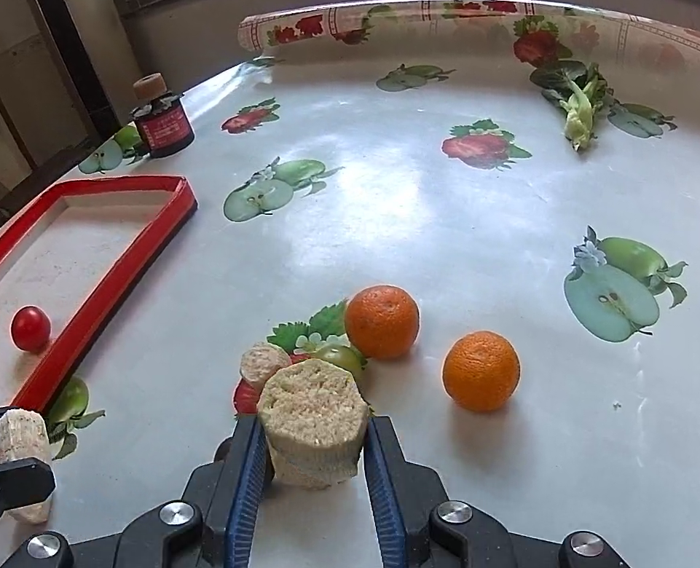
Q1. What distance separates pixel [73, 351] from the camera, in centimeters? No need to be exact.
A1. ~24 centimeters

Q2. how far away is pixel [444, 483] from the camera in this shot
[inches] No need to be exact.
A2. ~7 inches

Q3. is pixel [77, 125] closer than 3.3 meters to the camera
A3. yes

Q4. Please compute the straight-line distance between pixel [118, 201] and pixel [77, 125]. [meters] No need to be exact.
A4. ~1.96 meters

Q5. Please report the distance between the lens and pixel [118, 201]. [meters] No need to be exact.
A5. ~0.39 meters

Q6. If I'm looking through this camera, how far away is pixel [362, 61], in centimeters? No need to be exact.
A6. ~57 centimeters

